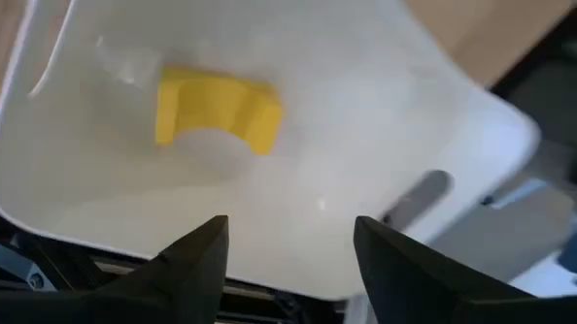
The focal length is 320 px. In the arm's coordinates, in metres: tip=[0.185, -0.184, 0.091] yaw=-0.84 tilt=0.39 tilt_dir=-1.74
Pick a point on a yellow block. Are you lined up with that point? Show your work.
Yellow block: pixel (206, 100)
Where the gripper would land: (244, 114)
Error right in the image: about -0.020 m
Error up in the image: about 0.010 m
Image right, in the arm's axes = (cos(yaw), sin(yaw)) = (cos(-0.84), sin(-0.84)) = (0.667, -0.745)
Image up, in the arm's axes = (-sin(yaw), cos(yaw)) = (0.745, 0.667)
Move = error right * image right + error up * image up = -0.020 * (0.667, -0.745) + 0.010 * (0.745, 0.667) = (-0.006, 0.022) m
Target = tip + move = (0.185, -0.184) + (-0.006, 0.022) = (0.179, -0.162) m
Length of the move = sqrt((-0.006)^2 + 0.022^2) = 0.023 m
Lined up (within 0.02 m)? 0.023 >= 0.02, so no
